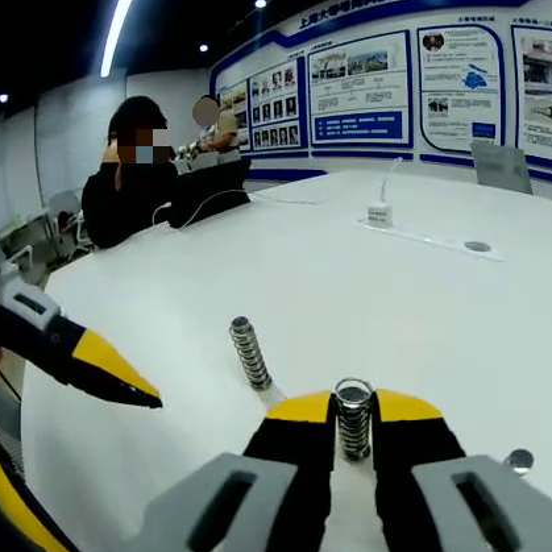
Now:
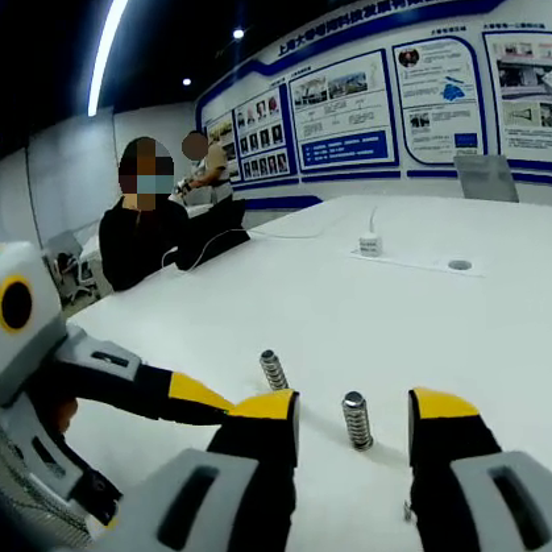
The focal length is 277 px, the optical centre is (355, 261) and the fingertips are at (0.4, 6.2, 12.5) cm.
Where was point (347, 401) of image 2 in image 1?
[343, 400]
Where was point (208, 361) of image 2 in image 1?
[180, 324]
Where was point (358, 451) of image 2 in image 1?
[352, 462]
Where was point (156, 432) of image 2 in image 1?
[103, 407]
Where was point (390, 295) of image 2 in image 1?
[399, 269]
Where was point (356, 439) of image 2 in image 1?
[348, 446]
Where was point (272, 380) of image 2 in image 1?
[244, 356]
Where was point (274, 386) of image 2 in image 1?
[247, 365]
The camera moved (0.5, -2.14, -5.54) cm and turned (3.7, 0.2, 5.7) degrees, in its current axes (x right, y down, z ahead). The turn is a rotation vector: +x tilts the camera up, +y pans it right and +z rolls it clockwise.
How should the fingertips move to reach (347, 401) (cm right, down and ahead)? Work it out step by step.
In image 1: (343, 400)
Lens distortion: too large to triangulate
Depth by eye ~ 15.7 cm
Right of the camera ~ -0.5 cm
Down from the camera ~ 8.7 cm
Offset = (right, down, depth) - fingertips = (-0.5, 8.7, 15.7) - (0.4, 6.2, 12.5) = (-0.9, 2.5, 3.2) cm
Between the fingers? no
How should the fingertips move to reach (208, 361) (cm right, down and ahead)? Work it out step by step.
In image 1: (180, 324)
Lens distortion: too large to triangulate
Depth by eye ~ 28.1 cm
Right of the camera ~ -17.4 cm
Down from the camera ~ 11.9 cm
Offset = (right, down, depth) - fingertips = (-17.4, 11.9, 28.1) - (0.4, 6.2, 12.5) = (-17.8, 5.7, 15.6) cm
Between the fingers? no
